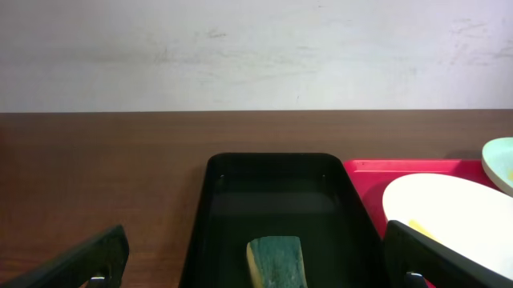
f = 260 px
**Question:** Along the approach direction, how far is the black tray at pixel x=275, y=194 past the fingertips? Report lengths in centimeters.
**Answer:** 22.6

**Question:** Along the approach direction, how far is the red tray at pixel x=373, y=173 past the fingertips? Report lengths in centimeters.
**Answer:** 28.0

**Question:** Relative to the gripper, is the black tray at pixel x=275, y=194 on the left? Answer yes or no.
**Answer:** no

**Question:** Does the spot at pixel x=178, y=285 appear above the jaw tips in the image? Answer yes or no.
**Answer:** no

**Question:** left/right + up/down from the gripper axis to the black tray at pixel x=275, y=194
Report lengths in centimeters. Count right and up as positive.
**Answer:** 2.5, -15.2

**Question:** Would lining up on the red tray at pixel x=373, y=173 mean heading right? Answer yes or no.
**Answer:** yes

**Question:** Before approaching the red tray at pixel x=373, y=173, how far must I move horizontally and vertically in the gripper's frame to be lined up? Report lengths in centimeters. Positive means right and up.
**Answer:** 18.4, -15.0

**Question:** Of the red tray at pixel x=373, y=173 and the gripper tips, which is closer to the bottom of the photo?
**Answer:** the gripper tips

